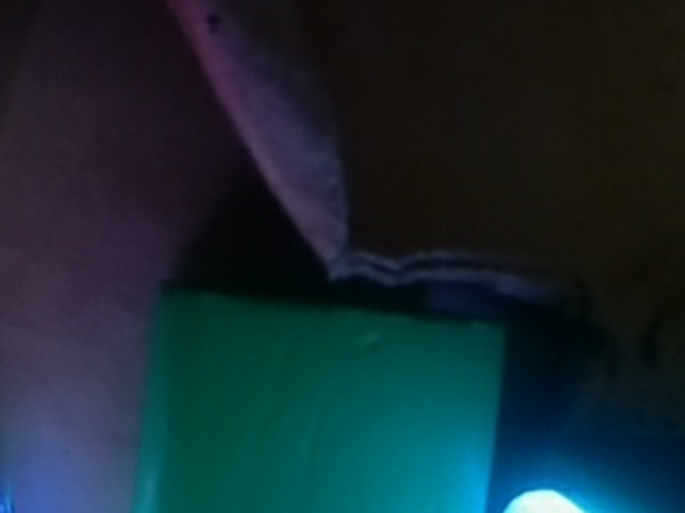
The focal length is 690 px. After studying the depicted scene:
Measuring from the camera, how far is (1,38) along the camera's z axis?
3.00 inches

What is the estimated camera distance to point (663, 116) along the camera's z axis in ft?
0.282

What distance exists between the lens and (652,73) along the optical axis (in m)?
0.086

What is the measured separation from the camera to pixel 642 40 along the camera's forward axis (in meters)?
0.086

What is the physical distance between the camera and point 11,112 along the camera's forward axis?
76mm
